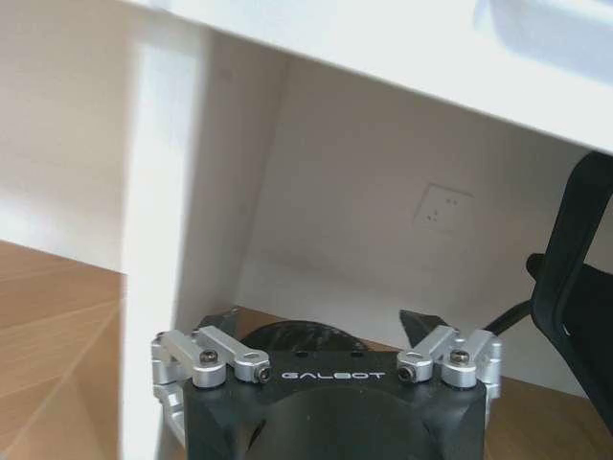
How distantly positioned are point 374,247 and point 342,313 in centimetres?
17.8

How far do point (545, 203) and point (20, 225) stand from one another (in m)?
1.08

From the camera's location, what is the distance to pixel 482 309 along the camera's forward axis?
808 mm

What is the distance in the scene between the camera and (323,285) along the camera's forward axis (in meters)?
0.82

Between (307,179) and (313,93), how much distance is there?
158 mm

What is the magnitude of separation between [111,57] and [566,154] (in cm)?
83.5

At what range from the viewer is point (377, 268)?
79.3 centimetres

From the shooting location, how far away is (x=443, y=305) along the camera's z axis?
2.638 ft

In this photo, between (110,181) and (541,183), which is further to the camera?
(110,181)

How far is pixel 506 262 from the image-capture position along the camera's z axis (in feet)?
2.50

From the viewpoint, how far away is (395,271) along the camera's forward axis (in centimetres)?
79.2

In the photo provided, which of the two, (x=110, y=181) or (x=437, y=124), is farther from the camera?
(x=110, y=181)

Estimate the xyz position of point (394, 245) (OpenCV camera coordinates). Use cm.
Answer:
(18.9, 2.5, 76.7)

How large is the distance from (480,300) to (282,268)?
431 mm

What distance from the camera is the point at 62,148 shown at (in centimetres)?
73.9

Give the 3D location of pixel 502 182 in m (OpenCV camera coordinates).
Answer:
(0.374, -0.095, 0.695)

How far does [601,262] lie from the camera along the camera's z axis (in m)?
0.73

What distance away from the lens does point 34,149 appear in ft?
2.44

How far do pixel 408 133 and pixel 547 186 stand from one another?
280 millimetres

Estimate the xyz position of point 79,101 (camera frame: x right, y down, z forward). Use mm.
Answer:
(-421, -251, 702)
